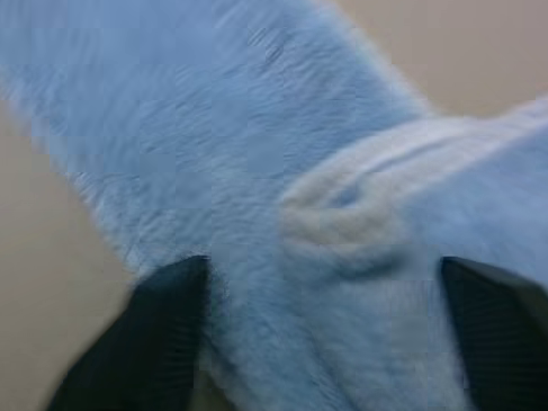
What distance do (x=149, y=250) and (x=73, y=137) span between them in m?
0.03

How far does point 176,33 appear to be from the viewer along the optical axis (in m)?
0.13

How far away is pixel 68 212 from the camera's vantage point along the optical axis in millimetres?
104

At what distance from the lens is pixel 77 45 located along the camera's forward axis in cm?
11.6

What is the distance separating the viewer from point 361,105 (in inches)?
5.16

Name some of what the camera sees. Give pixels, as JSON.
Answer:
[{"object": "cloth", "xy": [317, 215]}]

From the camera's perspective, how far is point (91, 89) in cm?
11.4

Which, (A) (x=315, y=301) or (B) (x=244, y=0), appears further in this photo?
(B) (x=244, y=0)

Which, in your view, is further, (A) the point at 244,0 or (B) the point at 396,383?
(A) the point at 244,0

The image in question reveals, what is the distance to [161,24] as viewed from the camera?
0.13 m

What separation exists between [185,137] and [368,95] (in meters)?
0.06

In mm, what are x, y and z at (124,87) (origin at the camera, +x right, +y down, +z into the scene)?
(-39, -31, 116)

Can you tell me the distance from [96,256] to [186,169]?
2.9 cm

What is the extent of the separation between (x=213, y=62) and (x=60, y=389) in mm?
94

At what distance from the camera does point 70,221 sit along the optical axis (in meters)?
0.10

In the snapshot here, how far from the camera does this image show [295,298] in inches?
3.93

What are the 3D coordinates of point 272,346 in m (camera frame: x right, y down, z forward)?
(0.000, 0.032, 0.099)
